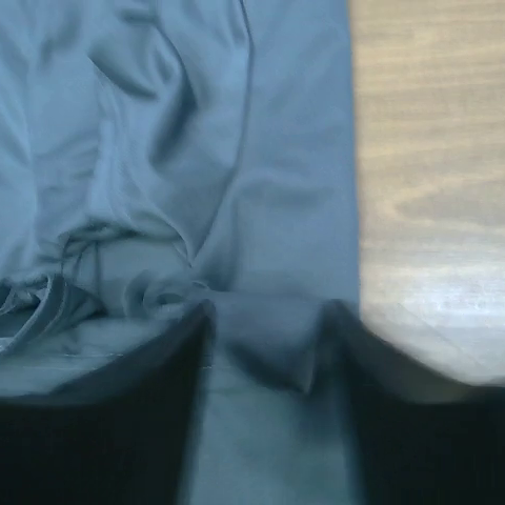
Input: whats the distance gripper tips -> the cloth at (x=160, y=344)
Round it.
Output: roughly 5 centimetres
